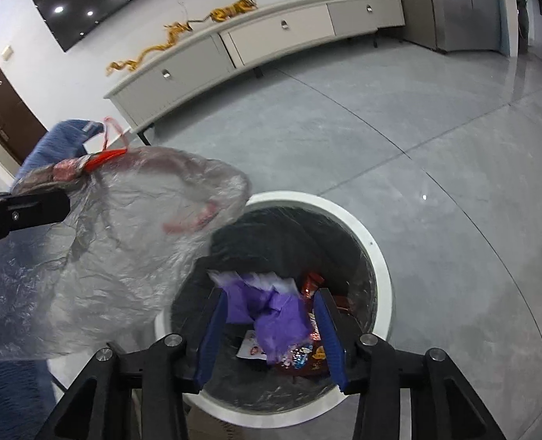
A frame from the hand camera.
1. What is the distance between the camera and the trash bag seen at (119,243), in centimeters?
10.5
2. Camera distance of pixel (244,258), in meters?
0.340
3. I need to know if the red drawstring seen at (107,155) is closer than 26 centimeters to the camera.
yes
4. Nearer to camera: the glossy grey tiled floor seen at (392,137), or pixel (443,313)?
pixel (443,313)
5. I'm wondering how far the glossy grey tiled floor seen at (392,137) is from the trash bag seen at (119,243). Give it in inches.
29.5
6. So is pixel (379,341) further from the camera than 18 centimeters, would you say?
no
